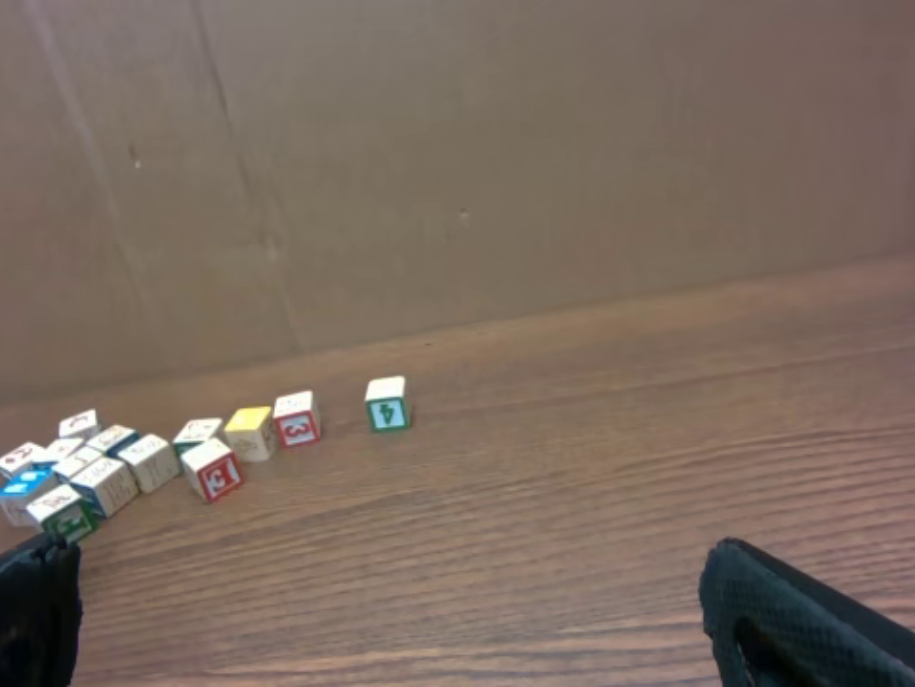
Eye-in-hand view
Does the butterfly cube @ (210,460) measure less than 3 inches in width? yes
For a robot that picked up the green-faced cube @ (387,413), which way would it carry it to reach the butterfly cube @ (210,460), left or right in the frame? left
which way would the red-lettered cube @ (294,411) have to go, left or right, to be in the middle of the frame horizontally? right
